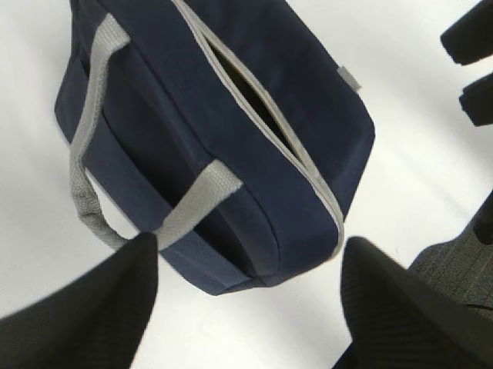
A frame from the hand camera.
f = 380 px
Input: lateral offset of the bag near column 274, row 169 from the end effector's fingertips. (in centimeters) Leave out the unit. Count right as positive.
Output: 1.1
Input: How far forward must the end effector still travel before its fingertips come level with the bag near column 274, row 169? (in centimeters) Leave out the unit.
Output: 8.7
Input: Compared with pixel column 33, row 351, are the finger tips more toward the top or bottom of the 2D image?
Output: top
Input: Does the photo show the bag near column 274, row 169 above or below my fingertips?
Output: above
